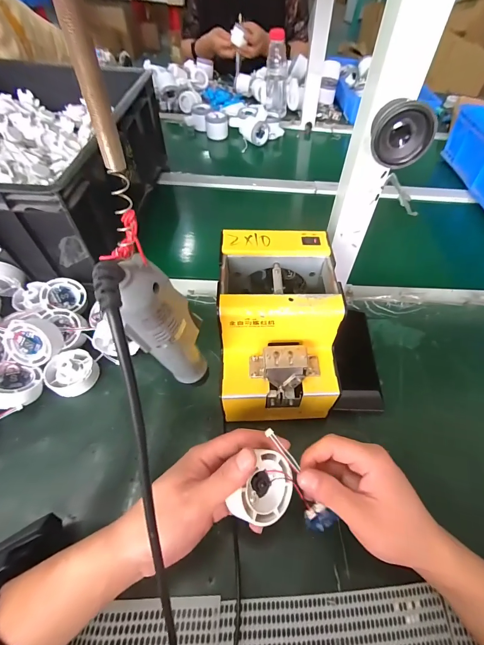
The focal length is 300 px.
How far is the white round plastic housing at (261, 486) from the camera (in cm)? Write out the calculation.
Edge pixels: (282, 456), (244, 521)
Real span ≈ 6.3 cm
Apparent span = √((282 − 244)² + (521 − 456)²) = 75 px
Depth = focal length × real span ÷ apparent span = 300 × 6.3 ÷ 75 = 25.2 cm
